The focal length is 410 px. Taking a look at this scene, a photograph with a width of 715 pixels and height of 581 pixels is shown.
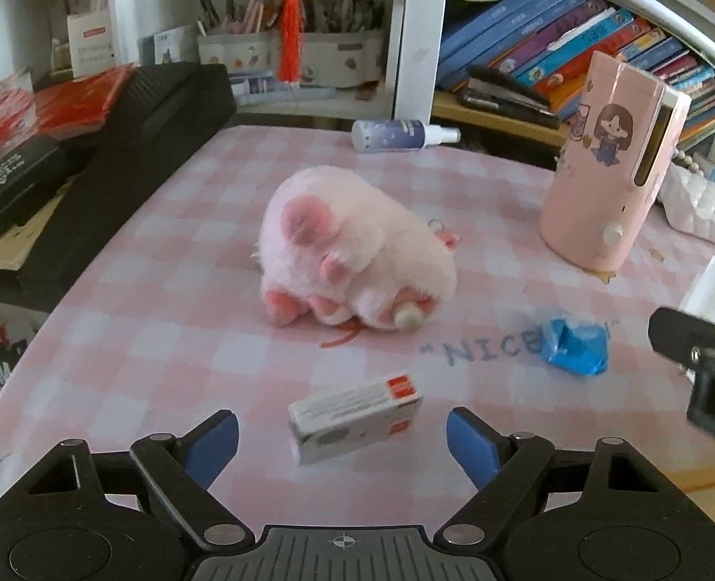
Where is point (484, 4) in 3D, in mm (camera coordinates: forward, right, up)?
(385, 154, 347)

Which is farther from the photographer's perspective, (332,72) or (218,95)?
(332,72)

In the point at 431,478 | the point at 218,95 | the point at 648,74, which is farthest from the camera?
the point at 218,95

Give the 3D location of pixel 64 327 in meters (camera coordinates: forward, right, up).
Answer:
(0.204, -0.181, -0.020)

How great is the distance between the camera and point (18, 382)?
6.71 inches

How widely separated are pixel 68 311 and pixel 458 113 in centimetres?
42.1

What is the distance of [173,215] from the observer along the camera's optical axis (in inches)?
11.56

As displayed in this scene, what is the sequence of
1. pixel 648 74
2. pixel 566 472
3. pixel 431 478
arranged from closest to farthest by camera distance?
pixel 566 472, pixel 431 478, pixel 648 74

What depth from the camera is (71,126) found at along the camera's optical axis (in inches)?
12.42

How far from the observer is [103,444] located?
15.6cm

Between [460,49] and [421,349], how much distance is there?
1.317 ft

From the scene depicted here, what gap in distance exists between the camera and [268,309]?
214mm

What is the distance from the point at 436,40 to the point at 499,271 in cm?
25.5

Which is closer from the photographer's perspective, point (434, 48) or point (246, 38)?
point (434, 48)

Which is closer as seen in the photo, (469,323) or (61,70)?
(469,323)

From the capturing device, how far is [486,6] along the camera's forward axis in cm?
38.6

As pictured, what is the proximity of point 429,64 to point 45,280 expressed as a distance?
0.40 metres

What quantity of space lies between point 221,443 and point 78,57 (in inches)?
26.62

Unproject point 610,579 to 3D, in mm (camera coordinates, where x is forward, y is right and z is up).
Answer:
(41, 39, -42)

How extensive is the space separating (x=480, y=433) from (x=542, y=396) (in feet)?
0.36

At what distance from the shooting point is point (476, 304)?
246mm

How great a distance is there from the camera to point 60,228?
0.25 m

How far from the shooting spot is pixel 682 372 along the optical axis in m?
0.22
